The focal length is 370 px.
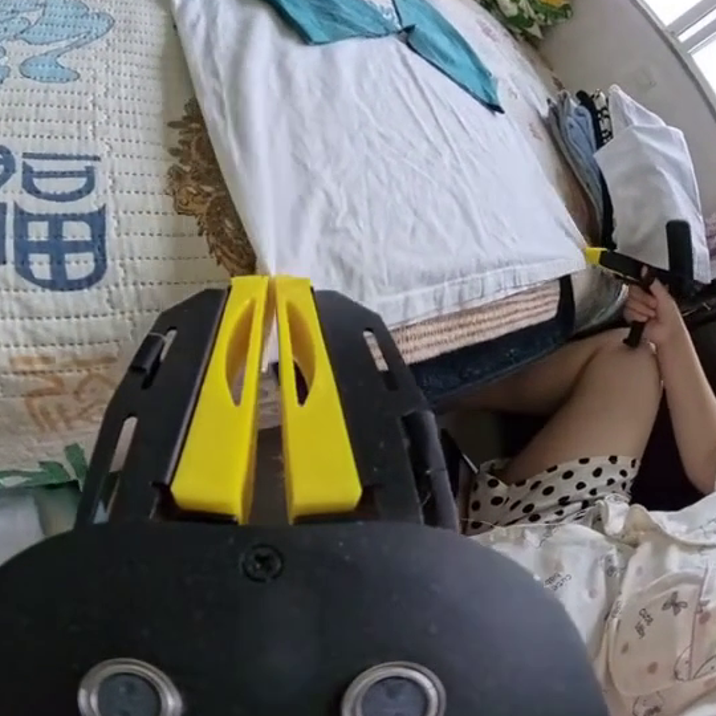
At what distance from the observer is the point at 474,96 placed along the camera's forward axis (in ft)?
2.418

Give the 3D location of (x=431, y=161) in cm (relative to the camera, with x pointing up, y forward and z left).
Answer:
(30.4, 54.1, -13.0)

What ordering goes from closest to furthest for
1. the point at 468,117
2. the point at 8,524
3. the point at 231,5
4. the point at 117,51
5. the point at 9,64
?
the point at 9,64 < the point at 117,51 < the point at 231,5 < the point at 8,524 < the point at 468,117

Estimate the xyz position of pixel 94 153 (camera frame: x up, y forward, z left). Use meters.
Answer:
(0.183, 0.247, 0.239)

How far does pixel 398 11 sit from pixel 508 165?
1.517 feet

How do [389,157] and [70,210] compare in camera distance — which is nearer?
[70,210]

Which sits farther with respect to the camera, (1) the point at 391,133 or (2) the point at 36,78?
(1) the point at 391,133

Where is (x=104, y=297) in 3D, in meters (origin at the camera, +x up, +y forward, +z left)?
(0.041, 0.247, 0.200)

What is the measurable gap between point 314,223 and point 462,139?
0.443 m

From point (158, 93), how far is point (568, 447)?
3.564 feet

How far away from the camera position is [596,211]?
1.103 m

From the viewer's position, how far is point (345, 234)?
1.322 feet

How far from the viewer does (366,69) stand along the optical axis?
1.622 feet

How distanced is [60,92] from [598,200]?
1455 millimetres

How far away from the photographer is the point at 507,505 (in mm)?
864

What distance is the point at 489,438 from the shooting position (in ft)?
4.985

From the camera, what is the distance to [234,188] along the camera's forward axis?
0.325 m

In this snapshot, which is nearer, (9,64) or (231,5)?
(9,64)

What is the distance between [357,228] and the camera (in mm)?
414

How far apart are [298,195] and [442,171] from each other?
302 millimetres

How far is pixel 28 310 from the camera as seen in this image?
208mm

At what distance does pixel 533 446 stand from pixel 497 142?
0.757m

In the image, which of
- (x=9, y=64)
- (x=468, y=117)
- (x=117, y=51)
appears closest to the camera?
(x=9, y=64)
